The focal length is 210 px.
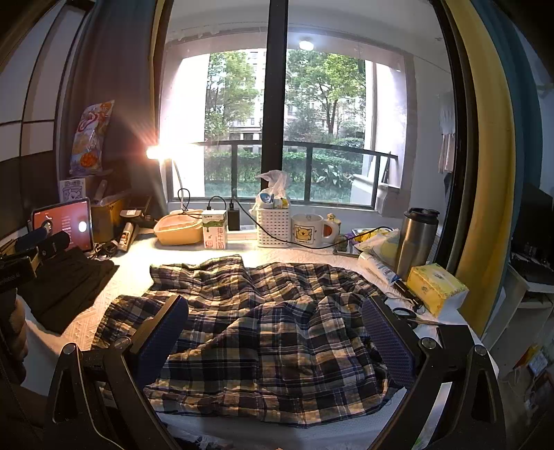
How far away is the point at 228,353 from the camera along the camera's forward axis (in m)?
0.230

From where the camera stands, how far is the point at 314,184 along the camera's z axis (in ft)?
7.201

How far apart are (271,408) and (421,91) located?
256.7cm

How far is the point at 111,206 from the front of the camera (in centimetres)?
53.8

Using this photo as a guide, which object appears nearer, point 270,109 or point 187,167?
point 270,109

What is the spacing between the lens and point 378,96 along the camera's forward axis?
2.109 metres

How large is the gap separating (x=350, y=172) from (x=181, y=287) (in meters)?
2.226

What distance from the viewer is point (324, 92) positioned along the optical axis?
2228 mm

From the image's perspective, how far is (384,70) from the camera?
1.832 m

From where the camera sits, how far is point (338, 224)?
63.4 centimetres

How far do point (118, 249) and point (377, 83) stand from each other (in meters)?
3.207

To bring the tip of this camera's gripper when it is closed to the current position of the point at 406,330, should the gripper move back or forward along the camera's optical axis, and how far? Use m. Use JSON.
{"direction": "back", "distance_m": 0.058}

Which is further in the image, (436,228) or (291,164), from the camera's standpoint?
(291,164)

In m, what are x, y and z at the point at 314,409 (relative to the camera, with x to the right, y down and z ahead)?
(0.043, 0.189, 0.175)

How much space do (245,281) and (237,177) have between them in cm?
199.1

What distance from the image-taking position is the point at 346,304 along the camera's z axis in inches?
12.20

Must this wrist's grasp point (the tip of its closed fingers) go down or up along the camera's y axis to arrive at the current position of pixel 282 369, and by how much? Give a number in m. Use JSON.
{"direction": "down", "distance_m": 0.120}

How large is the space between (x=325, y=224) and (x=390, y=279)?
10.45 inches

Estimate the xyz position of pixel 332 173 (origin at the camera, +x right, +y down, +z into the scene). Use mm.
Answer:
(621, -685, 2174)

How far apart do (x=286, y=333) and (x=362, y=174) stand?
233.8 centimetres

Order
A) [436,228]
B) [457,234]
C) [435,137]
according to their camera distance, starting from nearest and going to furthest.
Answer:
[436,228] → [457,234] → [435,137]

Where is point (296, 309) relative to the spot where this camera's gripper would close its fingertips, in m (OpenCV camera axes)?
(0.029, 0.066, 0.160)

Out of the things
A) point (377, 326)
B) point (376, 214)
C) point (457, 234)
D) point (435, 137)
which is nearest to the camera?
point (377, 326)

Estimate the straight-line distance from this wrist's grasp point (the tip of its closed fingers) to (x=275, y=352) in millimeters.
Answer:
149

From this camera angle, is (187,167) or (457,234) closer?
(457,234)

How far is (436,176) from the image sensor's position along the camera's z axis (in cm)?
150.9

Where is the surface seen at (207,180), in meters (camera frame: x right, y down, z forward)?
(-0.750, -0.629, 2.202)
